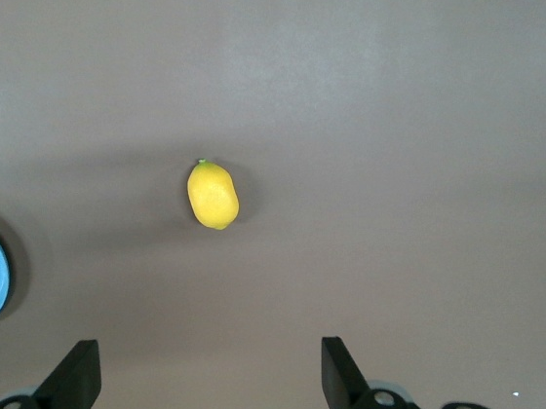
how far ahead of the gripper tips is the lemon at 213,197 along its axis
[A] 15 cm
[B] 21 cm
[C] 31 cm
Answer: C
Is the arm lined up on the lemon at 213,197, give or take 1.8 cm?
[A] Yes
[B] No
Answer: B
